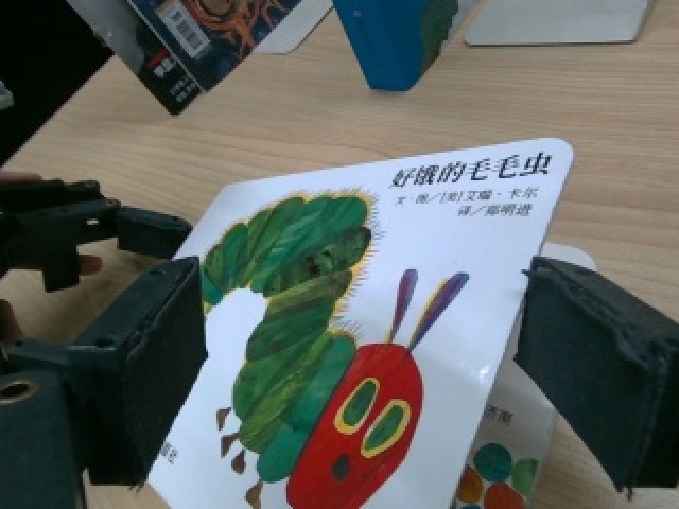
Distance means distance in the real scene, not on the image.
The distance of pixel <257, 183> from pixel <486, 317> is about 15 cm.
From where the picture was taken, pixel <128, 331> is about 6 cm away.
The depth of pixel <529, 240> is 10 cm.
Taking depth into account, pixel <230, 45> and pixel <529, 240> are 33 cm apart.
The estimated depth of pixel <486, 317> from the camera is 9 cm.
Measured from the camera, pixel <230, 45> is 35 cm away.
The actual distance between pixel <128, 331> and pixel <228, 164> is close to 24 cm.
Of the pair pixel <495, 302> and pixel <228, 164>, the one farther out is pixel <228, 164>.
